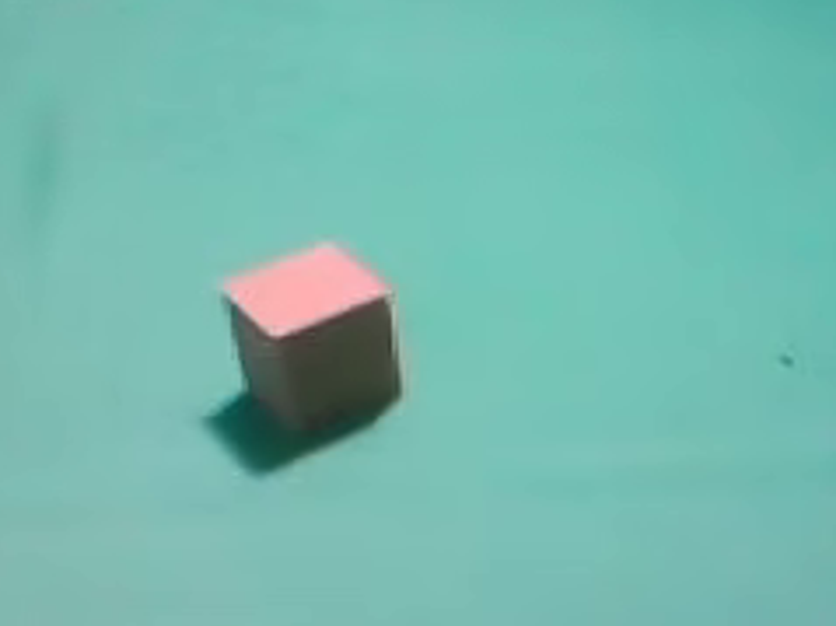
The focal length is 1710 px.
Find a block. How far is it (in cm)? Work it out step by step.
Position in the image: (316, 333)
Opposite edges: (291, 258), (346, 421)
Size in the image = √((346 − 291)² + (421 − 258)²) = 172 px
Actual size ≈ 4.2 cm
Distance from the camera = focal length × actual size / size in the image = 1710 × 4.2 / 172 = 41.8 cm
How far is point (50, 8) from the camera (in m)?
0.656
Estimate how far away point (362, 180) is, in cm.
51.8
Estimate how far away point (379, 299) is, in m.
0.406
